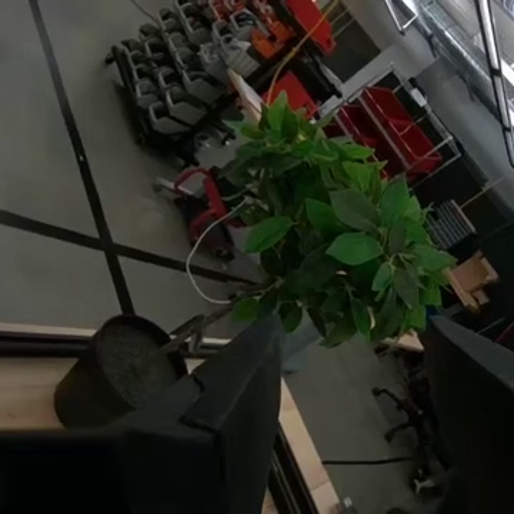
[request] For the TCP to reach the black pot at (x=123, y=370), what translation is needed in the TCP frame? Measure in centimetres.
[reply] 20.3 cm to the left, 21.0 cm down and 30.7 cm forward, gripper frame.
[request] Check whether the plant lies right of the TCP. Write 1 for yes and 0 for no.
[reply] 1
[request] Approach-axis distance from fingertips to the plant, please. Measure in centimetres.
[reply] 22.5 cm or so.
